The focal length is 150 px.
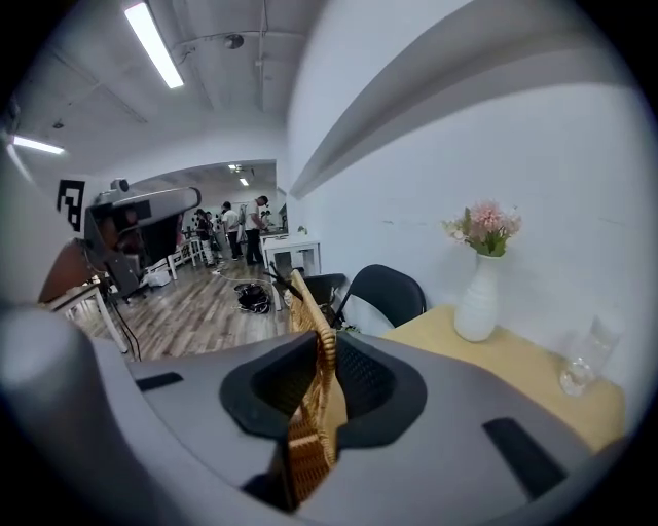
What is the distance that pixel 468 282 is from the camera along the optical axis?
1.157 ft

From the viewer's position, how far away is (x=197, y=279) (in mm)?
2589

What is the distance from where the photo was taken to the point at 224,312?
1.62m

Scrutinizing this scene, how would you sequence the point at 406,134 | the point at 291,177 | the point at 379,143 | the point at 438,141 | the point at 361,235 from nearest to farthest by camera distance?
the point at 438,141
the point at 406,134
the point at 379,143
the point at 361,235
the point at 291,177

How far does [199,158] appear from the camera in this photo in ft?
6.33

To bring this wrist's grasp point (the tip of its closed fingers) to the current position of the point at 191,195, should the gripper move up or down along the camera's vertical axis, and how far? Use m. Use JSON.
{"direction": "up", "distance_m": 0.128}

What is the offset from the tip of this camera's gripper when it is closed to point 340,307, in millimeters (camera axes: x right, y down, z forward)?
(75, 220, 724)

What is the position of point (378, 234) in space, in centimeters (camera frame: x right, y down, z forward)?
(24.5, -11.5, 73.0)

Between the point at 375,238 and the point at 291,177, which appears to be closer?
the point at 375,238

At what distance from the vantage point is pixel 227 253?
4.19 metres

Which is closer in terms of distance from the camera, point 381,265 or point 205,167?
point 381,265

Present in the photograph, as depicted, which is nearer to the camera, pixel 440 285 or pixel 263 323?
pixel 440 285

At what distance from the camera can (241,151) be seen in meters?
2.15

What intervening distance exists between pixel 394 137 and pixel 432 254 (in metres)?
0.49

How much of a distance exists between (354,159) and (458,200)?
65.5cm

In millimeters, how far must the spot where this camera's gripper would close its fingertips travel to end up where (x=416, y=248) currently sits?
543

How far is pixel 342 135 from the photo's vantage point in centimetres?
72.8

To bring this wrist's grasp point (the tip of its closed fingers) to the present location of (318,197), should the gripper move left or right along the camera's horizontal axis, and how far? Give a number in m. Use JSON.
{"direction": "left", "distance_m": 0.100}

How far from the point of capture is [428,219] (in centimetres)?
46.1

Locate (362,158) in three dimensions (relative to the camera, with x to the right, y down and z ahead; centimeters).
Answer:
(18.1, -53.4, 73.7)

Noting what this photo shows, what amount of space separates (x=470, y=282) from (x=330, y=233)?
109.7 centimetres

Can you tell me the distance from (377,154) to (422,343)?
749mm

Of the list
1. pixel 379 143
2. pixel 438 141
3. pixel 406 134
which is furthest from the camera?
pixel 379 143

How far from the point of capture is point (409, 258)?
56.6 centimetres

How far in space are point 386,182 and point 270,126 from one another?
112.64 inches

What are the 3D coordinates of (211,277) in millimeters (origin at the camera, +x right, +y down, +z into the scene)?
(-2403, 404, 2725)

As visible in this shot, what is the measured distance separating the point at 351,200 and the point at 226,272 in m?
3.21
